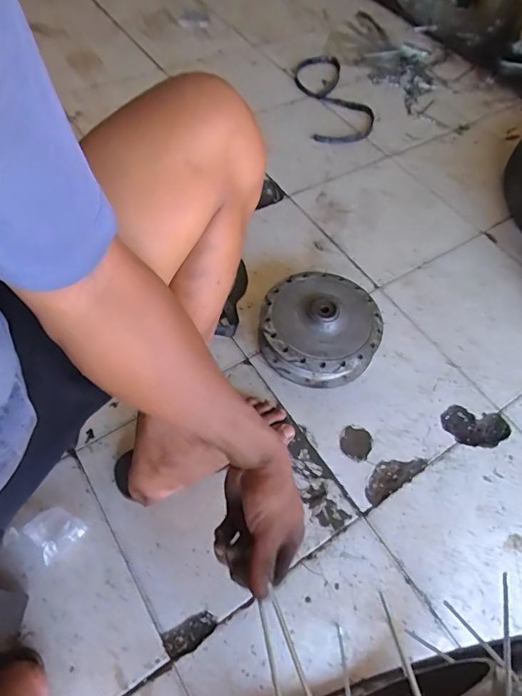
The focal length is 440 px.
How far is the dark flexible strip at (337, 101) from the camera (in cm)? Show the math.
Endpoints: (321, 55), (348, 143)
True size: about 23.8 cm
Apparent size = sqrt((348 - 321)^2 + (143 - 55)^2) = 92 px
Depth = focal length * true size / apparent size = 440 * 23.8 / 92 = 113.8 cm
